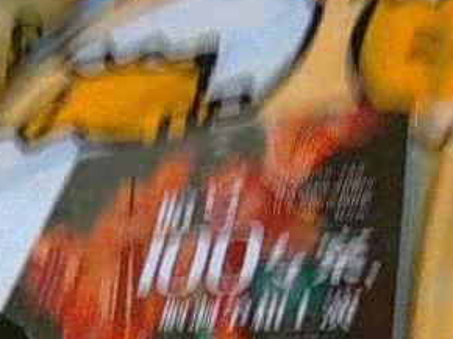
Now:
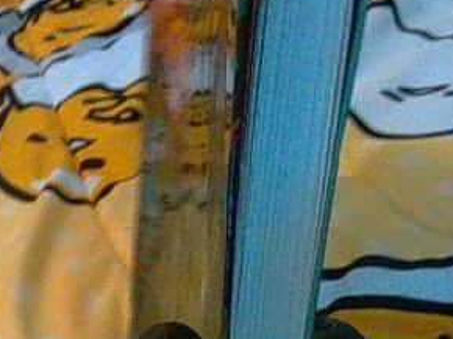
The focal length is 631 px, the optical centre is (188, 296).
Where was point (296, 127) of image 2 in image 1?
moved
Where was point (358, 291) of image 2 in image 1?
out of view
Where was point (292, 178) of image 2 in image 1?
moved
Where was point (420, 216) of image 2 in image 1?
out of view
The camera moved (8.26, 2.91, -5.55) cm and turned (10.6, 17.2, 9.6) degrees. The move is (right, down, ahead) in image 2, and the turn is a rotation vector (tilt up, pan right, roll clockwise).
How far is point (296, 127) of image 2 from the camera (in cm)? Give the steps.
Same point in image 1: it moved, so can't triangulate
Depth by eye ~ 6.2 cm
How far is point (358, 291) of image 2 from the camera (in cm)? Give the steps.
Same point in image 1: out of view, so can't triangulate
Depth by eye ~ 21.8 cm
